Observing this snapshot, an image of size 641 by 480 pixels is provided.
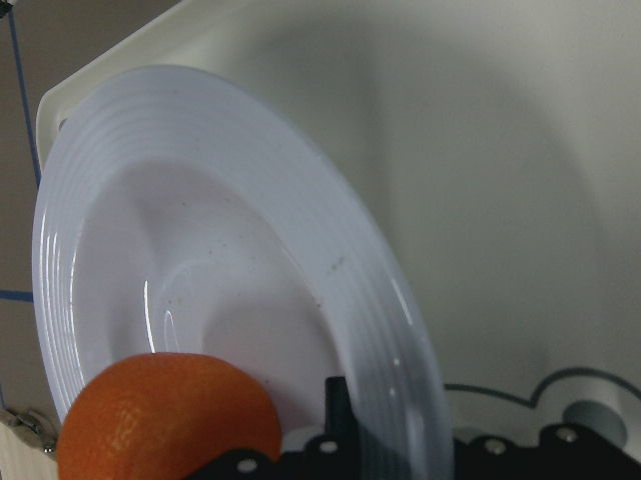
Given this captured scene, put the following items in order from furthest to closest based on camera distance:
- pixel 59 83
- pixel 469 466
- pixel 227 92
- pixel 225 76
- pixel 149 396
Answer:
pixel 59 83 > pixel 225 76 > pixel 149 396 > pixel 227 92 > pixel 469 466

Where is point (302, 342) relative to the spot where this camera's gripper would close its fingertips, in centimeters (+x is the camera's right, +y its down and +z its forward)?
(-1.9, -2.1, 0.8)

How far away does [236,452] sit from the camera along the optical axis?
108 mm

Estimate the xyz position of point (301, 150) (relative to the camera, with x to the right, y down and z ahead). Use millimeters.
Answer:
(-5, -23, 120)

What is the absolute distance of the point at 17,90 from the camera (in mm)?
386

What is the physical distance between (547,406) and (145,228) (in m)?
0.161

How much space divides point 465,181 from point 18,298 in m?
0.473

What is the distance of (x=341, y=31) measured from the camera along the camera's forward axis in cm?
17.3

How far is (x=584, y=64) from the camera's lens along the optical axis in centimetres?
12.5

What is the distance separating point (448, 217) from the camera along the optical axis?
155mm

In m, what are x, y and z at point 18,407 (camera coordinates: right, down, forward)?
(-0.337, 0.186, 0.513)

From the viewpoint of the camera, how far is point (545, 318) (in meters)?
0.140

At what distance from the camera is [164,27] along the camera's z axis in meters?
0.229

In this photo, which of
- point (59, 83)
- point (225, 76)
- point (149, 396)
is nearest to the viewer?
point (149, 396)

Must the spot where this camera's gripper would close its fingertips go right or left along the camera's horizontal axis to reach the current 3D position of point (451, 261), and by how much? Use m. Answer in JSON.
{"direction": "right", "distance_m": 0.031}

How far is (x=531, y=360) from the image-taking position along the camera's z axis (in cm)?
14.4

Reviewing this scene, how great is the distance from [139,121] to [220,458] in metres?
0.108

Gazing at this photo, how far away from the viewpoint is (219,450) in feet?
0.501

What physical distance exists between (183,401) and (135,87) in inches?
4.09

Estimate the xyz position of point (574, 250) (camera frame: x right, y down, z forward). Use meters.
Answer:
(0.072, 0.003, 0.132)

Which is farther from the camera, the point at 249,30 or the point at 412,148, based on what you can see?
the point at 249,30

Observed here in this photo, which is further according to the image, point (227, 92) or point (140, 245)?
point (140, 245)

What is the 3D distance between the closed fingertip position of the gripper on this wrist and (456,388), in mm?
35

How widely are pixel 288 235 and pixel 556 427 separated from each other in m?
0.081

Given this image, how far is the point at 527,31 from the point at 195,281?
15.0 centimetres

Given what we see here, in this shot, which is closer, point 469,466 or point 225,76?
point 469,466

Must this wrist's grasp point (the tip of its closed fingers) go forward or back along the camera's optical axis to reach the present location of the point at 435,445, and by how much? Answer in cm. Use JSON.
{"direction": "back", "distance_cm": 5.2}
